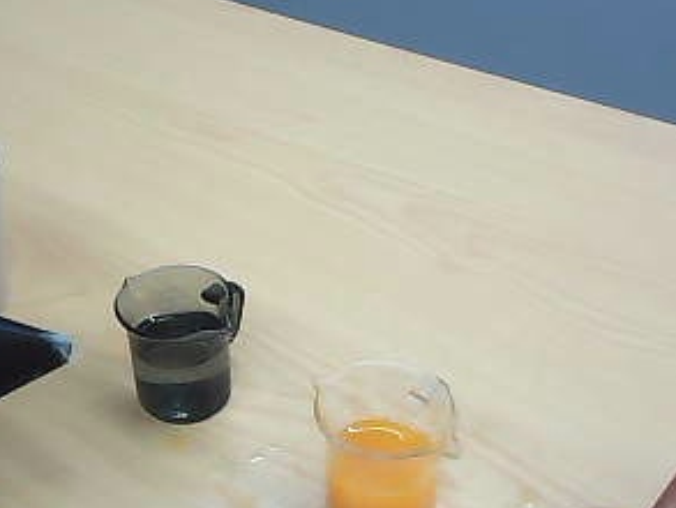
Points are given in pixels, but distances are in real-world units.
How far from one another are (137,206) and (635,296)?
0.313 meters

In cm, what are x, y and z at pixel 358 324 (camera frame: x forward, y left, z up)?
(59.3, -1.2, -4.0)

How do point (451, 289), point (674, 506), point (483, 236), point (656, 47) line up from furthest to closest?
point (656, 47), point (483, 236), point (451, 289), point (674, 506)

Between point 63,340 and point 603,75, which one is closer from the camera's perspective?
point 63,340

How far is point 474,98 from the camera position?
80.2cm

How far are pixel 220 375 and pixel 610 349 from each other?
0.690ft

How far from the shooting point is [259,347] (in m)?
0.576

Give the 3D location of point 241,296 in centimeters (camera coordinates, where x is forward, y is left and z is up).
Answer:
(55.7, 5.2, -2.3)

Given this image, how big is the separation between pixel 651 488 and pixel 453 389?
0.105 meters

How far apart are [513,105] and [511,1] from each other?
80.9 cm

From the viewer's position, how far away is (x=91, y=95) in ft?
2.655

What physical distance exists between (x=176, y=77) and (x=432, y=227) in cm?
27.9

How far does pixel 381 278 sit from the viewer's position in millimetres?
627

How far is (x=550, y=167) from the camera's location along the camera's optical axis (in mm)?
724

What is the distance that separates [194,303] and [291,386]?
0.221 ft

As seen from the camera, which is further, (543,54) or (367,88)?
(543,54)

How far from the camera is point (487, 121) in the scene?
2.547 ft

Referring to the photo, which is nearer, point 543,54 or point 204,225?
point 204,225

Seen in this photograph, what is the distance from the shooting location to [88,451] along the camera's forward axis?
511 millimetres

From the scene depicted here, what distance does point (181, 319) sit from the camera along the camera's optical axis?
0.534m

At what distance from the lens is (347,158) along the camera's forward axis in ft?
2.413

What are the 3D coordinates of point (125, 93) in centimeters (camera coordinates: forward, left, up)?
(81.3, 16.6, 12.6)

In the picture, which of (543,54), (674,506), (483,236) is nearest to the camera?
(674,506)
